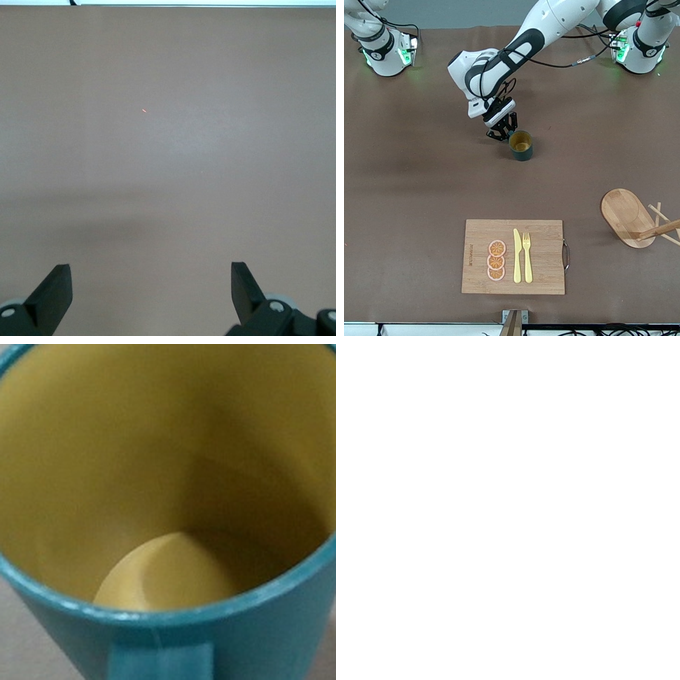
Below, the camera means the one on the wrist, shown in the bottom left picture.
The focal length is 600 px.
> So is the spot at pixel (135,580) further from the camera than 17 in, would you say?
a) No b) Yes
a
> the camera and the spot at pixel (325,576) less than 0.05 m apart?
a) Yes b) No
b
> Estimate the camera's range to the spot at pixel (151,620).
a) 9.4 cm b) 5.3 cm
a
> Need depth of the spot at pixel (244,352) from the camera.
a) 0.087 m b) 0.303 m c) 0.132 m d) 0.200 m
c
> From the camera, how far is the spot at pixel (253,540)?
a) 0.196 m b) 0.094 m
a
